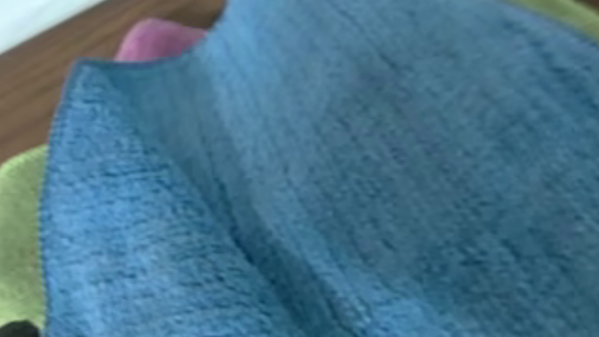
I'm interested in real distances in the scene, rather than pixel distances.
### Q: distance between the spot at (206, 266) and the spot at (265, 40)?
About 8.7 cm, straight-line.

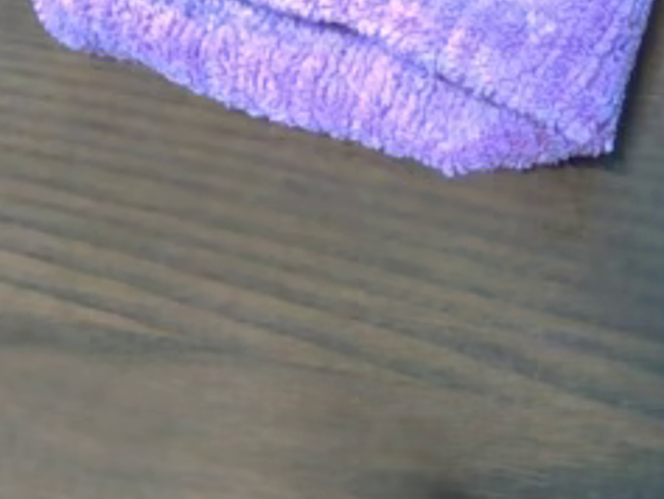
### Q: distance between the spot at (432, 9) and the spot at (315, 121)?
About 4.2 cm, straight-line.

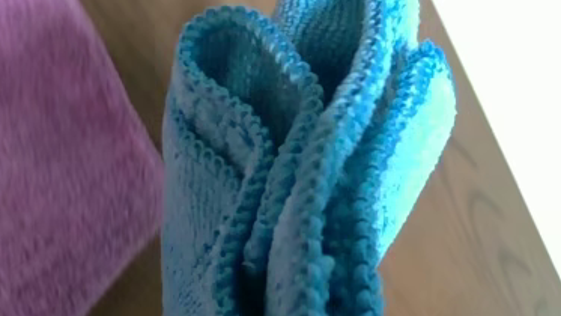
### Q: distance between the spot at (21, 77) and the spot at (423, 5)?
About 39.6 cm, straight-line.

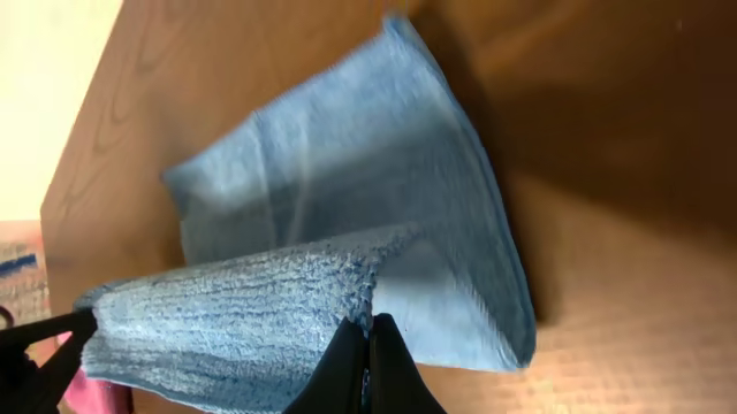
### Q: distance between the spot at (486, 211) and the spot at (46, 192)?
About 99.5 cm, straight-line.

